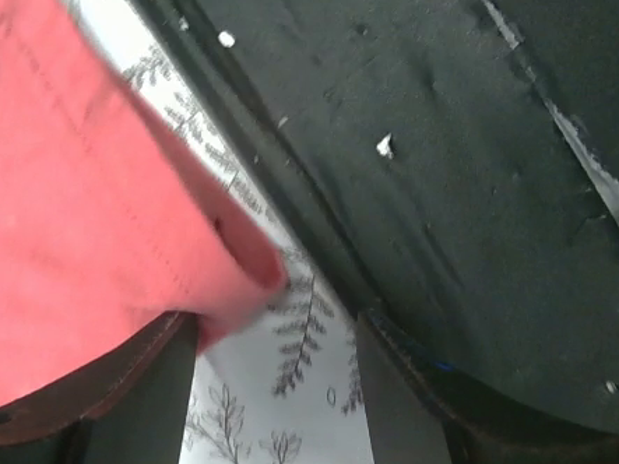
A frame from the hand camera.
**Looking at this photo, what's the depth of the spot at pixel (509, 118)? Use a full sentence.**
The distance from the camera to the spot at pixel (509, 118) is 14.4 centimeters.

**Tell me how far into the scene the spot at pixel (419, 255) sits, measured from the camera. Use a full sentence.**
The spot at pixel (419, 255) is at a depth of 14.9 centimeters.

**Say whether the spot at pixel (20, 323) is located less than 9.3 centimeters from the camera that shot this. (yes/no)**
no

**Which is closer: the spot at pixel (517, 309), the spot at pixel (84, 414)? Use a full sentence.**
In this photo, of the spot at pixel (517, 309) and the spot at pixel (84, 414), the one closer to the camera is the spot at pixel (84, 414).

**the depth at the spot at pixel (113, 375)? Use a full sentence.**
The estimated depth of the spot at pixel (113, 375) from the camera is 9.2 centimeters.

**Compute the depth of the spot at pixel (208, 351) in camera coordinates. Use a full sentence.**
From the viewpoint of this photo, the spot at pixel (208, 351) is 15.3 centimeters away.

